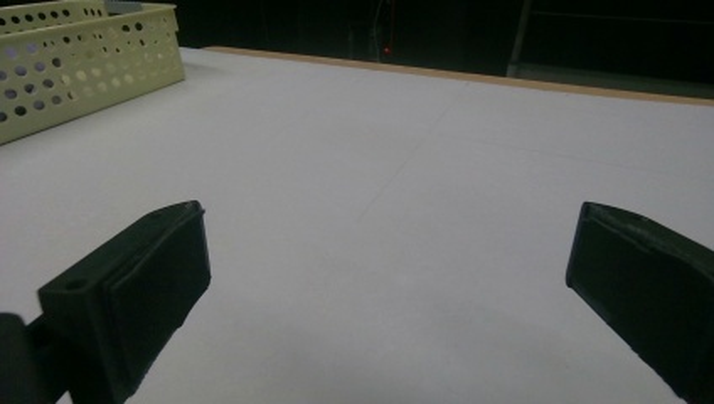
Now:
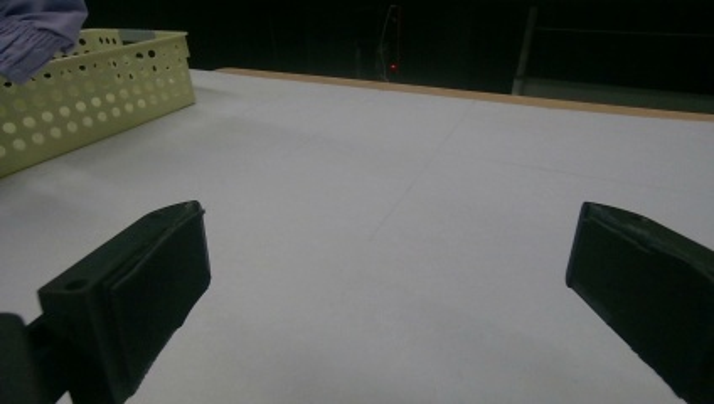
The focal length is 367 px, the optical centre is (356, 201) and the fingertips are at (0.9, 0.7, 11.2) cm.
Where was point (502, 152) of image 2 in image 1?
[496, 134]
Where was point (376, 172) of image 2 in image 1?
[365, 153]
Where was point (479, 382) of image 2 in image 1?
[468, 368]
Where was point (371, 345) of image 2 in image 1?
[357, 330]
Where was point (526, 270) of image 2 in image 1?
[519, 253]
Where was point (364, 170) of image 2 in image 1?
[353, 151]
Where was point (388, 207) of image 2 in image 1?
[376, 190]
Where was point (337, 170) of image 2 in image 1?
[326, 151]
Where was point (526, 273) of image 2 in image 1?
[519, 257]
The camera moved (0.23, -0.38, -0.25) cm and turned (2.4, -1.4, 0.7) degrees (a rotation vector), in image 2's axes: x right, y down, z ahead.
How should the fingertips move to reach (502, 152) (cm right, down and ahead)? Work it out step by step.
Same point in image 1: (496, 134)
Lens distortion: small
Corrected for the turn = (496, 134) rotated by (-2.4, 1.4, -0.7) degrees = (505, 147)
Shift in y = 147 - 152 = -5 px, too small to triangulate
Depth by eye: about 31.6 cm
Right of the camera: about 12.7 cm
Down from the camera: about -4.3 cm
From the fingertips = (right, down, depth) - fingertips = (12.7, -4.3, 31.6) - (0.9, 0.7, 11.2) = (11.8, -5.0, 20.4) cm
Between the fingers? no
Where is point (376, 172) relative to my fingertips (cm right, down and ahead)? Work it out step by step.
Same point in image 1: (365, 153)
Lens distortion: small
Corrected for the turn = (365, 153) rotated by (-2.4, 1.4, -0.7) degrees = (373, 168)
Shift in y = 168 - 172 = -4 px, too small to triangulate
Depth by eye: about 29.4 cm
Right of the camera = (x - centre x) * depth / focal length = (376 - 356) * 29.4 / 367 = 1.6 cm
Down from the camera = (y - centre y) * depth / focal length = (172 - 201) * 29.4 / 367 = -2.3 cm
From the fingertips = (right, down, depth) - fingertips = (1.6, -2.3, 29.4) - (0.9, 0.7, 11.2) = (0.7, -3.0, 18.2) cm
Between the fingers? no
